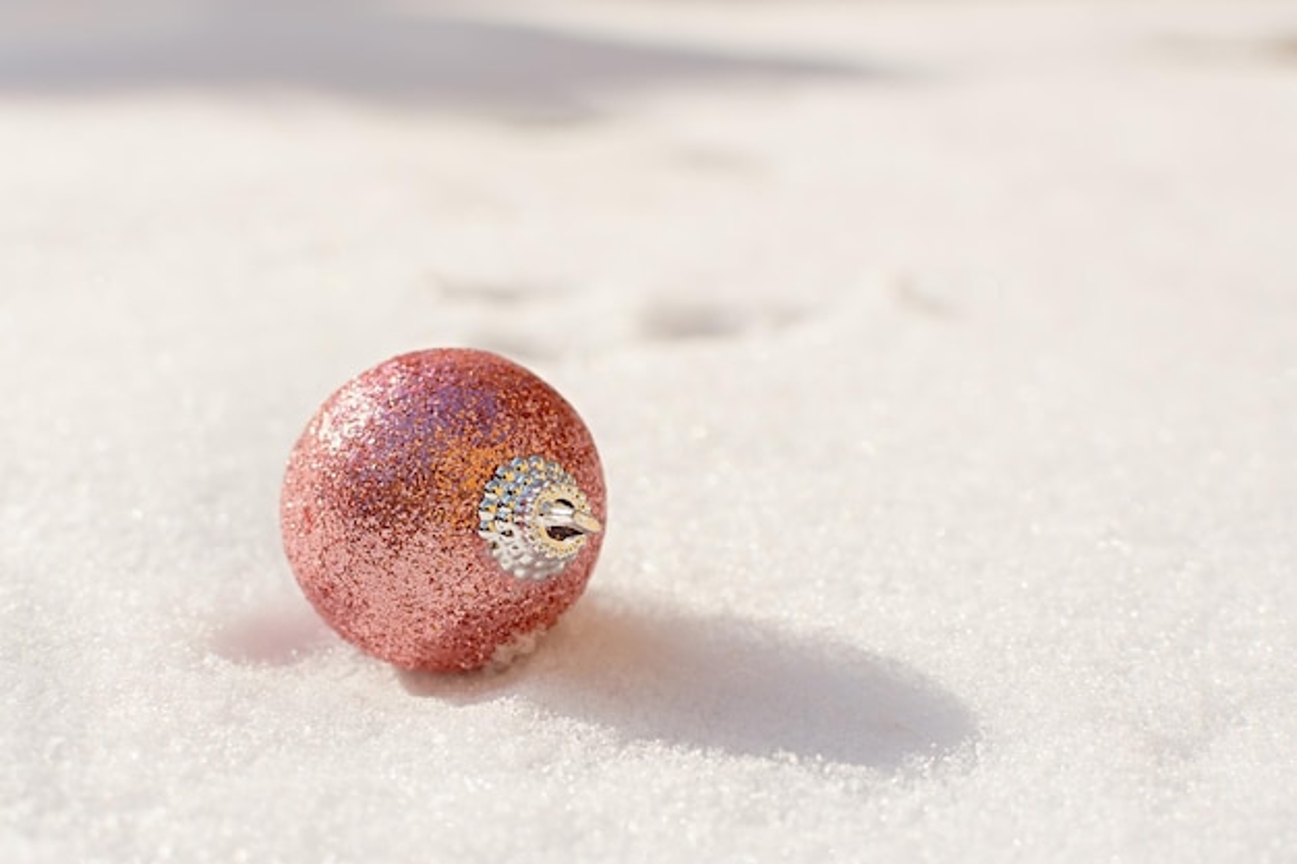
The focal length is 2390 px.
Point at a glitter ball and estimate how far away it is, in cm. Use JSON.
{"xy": [442, 510], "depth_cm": 43.3}
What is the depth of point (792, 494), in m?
0.532
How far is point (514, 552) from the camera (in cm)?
43.6
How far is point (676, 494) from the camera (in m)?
0.533
